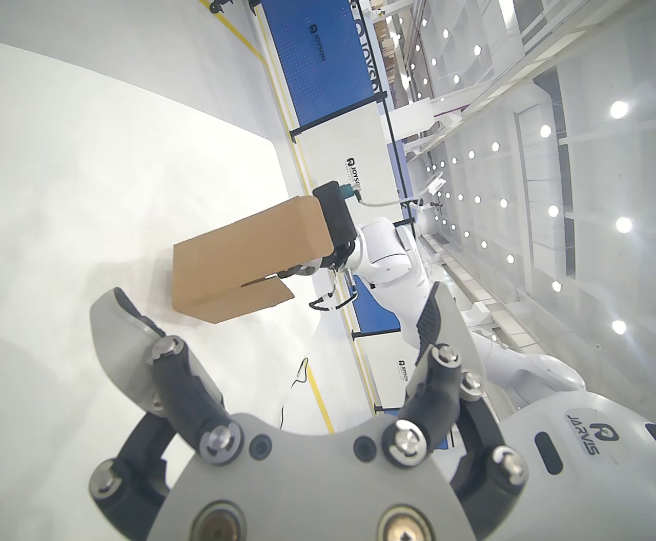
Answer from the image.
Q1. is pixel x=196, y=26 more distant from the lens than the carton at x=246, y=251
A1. Yes.

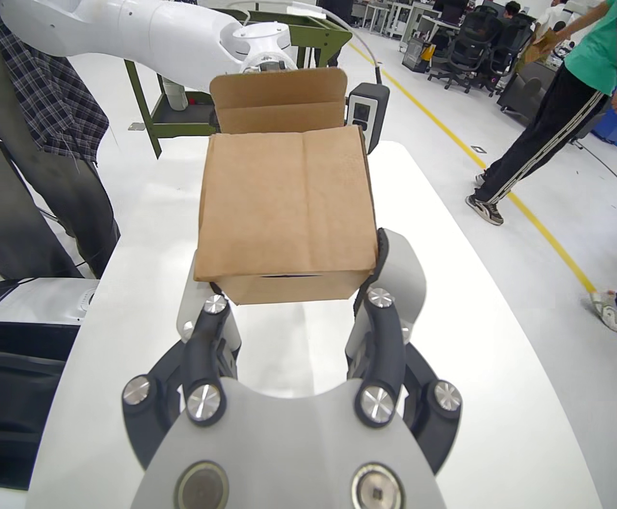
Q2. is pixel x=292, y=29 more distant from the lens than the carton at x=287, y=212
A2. Yes.

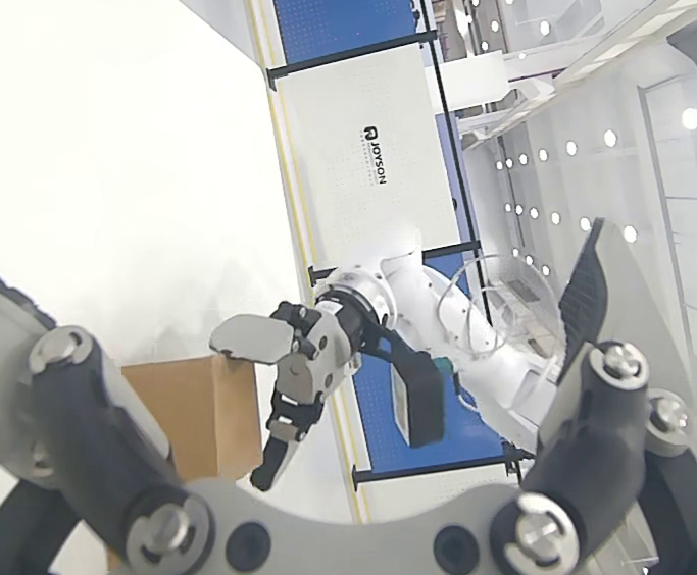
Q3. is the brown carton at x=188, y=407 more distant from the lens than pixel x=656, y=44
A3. No.

